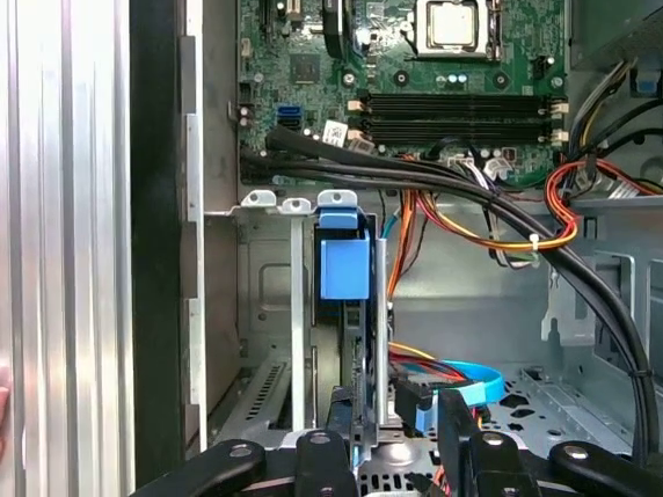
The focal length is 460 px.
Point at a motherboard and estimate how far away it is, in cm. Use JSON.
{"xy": [387, 48], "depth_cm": 34.0}
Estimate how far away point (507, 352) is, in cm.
36.6
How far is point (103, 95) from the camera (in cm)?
35.0
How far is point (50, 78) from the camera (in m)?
0.348
